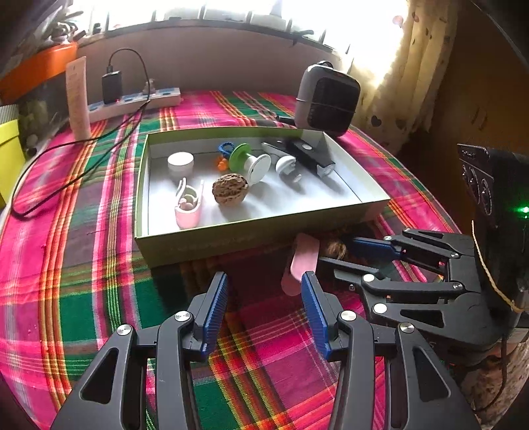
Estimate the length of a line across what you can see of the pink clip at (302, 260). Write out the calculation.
Real size ≈ 4.7 cm
Edge pixels: (291, 295), (311, 236)
Size in the image = √((311 - 291)² + (295 - 236)²) = 62 px
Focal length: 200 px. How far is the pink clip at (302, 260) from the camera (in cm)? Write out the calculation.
Distance = focal length × real size / size in the image = 200 × 4.7 / 62 = 15.2 cm
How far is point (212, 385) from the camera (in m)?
0.09
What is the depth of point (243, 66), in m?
0.47
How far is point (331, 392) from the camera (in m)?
0.10
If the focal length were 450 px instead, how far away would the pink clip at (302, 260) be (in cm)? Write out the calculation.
Distance = focal length × real size / size in the image = 450 × 4.7 / 62 = 34.1 cm
